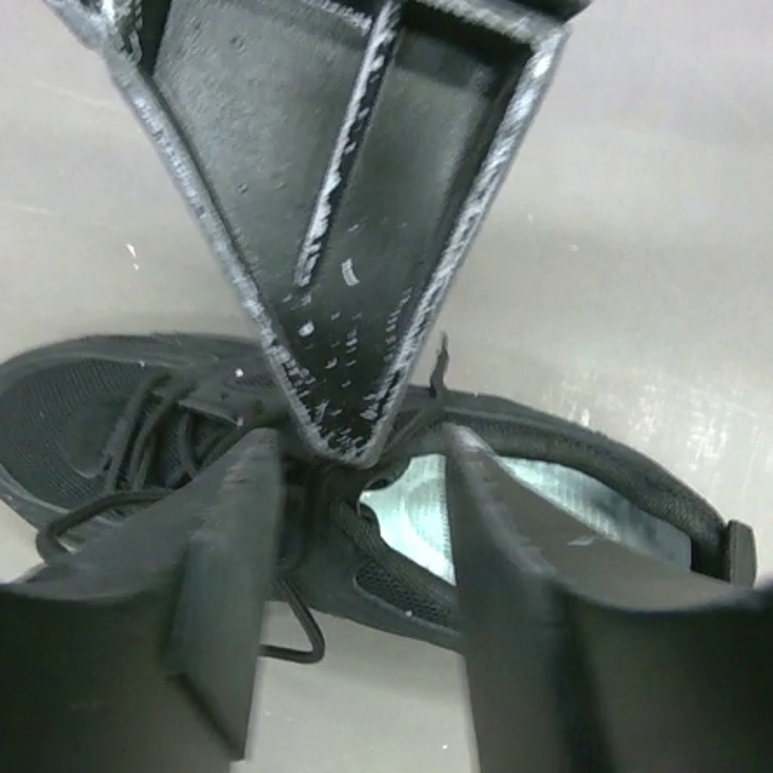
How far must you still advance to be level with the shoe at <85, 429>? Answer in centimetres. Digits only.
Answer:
4.7
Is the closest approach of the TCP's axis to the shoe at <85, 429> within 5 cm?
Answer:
No.
